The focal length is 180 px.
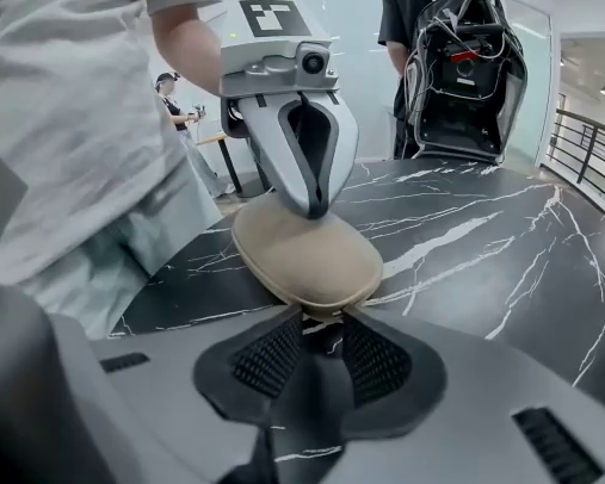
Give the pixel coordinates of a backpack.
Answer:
[451,42]

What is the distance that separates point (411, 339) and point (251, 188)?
226.1cm

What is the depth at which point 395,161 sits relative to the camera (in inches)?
12.65

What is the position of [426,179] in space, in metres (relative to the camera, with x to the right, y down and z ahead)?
(0.205, -0.102, 0.243)

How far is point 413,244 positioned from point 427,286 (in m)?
0.049

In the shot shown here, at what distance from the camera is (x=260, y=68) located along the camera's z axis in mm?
102

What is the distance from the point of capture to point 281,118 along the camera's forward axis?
0.113 meters

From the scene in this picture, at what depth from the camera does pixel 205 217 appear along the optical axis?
0.289 m

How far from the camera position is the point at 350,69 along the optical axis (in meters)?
1.427

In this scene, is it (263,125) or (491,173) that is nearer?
(263,125)

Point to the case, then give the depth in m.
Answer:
[309, 255], 0.124 m

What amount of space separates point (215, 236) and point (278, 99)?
0.662 ft

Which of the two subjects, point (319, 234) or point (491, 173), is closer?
point (319, 234)

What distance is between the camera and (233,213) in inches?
11.44

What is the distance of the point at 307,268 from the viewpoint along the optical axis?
12.2 centimetres

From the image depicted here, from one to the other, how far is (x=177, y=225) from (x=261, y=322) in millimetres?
245

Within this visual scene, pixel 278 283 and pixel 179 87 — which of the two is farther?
pixel 179 87

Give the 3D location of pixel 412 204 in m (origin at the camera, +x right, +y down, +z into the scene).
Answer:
(0.143, -0.048, 0.205)

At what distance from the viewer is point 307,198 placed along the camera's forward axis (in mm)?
107
